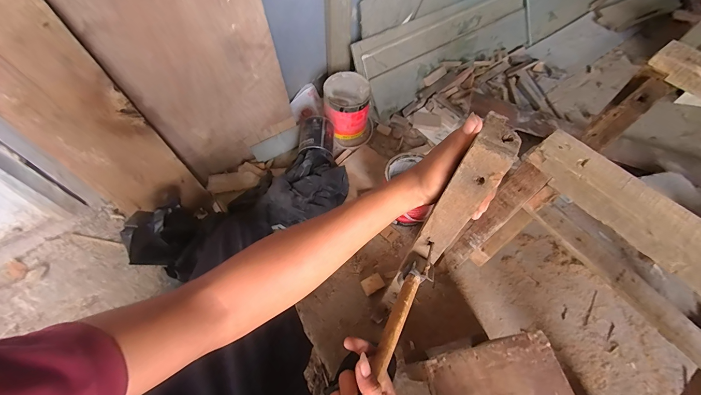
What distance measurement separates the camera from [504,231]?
1.938ft

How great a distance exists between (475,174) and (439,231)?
10.3 cm

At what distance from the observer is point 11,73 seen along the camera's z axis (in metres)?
0.500

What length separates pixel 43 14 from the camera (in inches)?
19.33

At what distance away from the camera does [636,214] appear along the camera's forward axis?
0.312 m

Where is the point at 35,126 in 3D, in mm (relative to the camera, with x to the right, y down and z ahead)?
(-589, -132, 554)

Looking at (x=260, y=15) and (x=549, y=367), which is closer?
(x=549, y=367)

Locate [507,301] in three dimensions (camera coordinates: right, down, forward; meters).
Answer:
(0.408, 0.269, 0.768)

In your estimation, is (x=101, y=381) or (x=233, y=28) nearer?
(x=101, y=381)

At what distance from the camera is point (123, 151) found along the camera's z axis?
671 mm

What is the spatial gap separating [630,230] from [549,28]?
1.456m

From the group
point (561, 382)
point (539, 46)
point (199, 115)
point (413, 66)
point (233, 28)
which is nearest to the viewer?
point (561, 382)

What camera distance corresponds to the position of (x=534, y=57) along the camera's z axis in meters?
1.266

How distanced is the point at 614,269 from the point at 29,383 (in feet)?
2.503

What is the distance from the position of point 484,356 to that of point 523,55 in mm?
1260

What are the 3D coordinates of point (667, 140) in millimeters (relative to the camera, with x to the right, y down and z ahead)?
(1165, -210, 1087)

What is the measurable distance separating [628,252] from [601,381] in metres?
0.390

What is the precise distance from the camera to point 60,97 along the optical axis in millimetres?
546

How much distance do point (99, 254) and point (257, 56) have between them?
713mm

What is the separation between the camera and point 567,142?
1.183 ft

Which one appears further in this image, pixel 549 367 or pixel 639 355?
pixel 639 355

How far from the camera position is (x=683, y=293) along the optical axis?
78.8 cm

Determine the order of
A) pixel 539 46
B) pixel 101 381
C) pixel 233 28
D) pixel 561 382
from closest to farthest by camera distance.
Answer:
pixel 101 381
pixel 561 382
pixel 233 28
pixel 539 46
